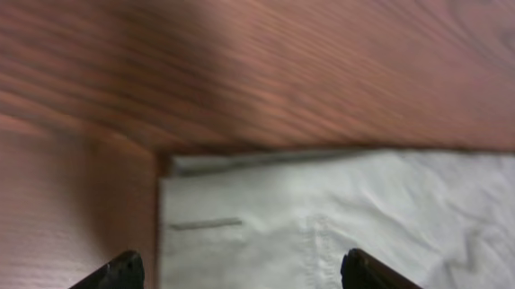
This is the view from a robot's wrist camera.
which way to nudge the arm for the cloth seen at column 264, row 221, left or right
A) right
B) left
A
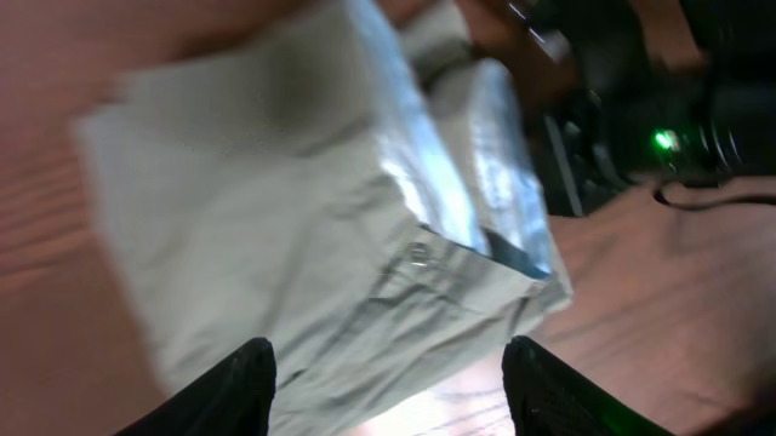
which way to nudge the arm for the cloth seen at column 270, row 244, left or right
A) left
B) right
A
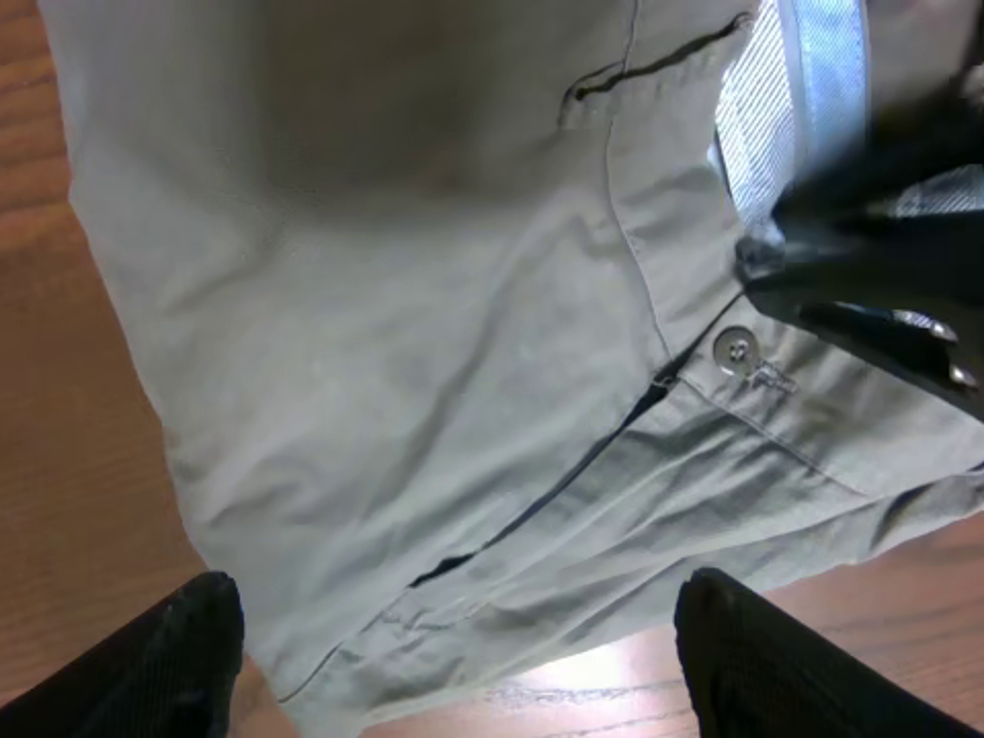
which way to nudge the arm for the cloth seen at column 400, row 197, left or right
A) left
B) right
A
